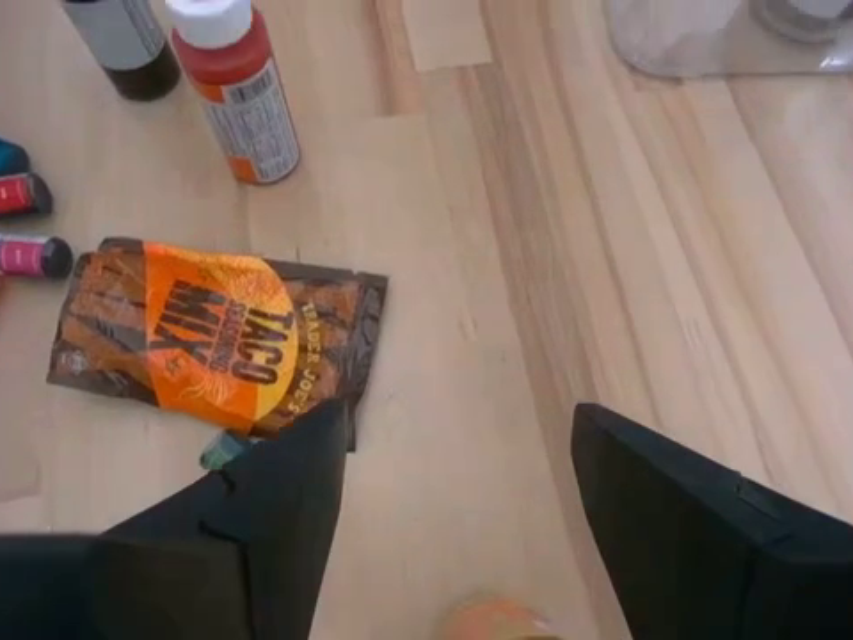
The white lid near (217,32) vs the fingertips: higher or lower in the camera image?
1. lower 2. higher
2
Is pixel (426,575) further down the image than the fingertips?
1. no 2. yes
2
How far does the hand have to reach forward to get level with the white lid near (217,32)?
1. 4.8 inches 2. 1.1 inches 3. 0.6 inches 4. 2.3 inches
1
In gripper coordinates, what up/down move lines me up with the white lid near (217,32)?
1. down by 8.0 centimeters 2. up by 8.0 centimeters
2
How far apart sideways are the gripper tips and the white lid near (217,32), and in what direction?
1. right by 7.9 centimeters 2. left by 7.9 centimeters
2
